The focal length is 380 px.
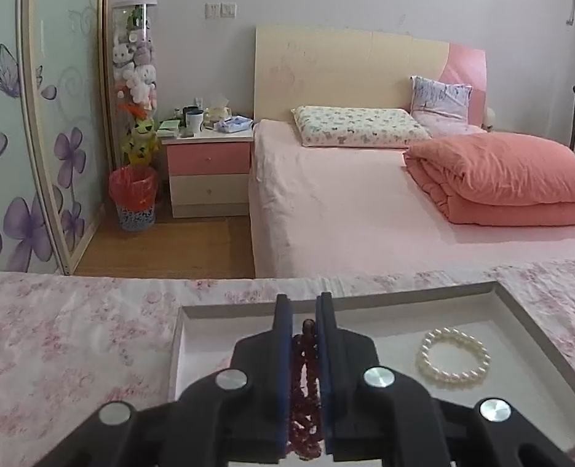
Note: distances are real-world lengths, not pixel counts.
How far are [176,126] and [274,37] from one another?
71.7cm

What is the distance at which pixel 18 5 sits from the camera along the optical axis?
2.962 feet

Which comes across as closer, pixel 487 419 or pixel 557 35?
pixel 487 419

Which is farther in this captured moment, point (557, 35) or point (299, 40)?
point (557, 35)

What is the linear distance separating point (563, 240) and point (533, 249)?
18.0 centimetres

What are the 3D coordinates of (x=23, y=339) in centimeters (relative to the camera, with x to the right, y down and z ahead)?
(-26.2, 10.8, 29.6)

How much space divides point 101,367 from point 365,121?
1.786 metres

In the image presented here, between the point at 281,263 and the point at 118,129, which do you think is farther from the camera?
the point at 118,129

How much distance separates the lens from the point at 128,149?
1.911 metres

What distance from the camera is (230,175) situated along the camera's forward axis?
1908mm

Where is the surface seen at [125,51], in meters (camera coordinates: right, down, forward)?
(-0.838, -0.916, 1.642)

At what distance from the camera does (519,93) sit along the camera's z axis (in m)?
2.232

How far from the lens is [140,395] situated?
0.880 feet

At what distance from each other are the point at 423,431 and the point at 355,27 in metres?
2.261

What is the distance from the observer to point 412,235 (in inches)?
43.79

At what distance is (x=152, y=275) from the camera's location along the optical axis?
5.159 ft

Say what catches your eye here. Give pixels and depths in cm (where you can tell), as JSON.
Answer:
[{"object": "white pearl bracelet", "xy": [453, 358]}, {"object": "shallow white tray", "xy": [507, 376], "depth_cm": 28.4}, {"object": "pink floral cloth", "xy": [16, 354], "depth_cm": 27.8}]

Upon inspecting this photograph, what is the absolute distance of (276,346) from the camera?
0.093m
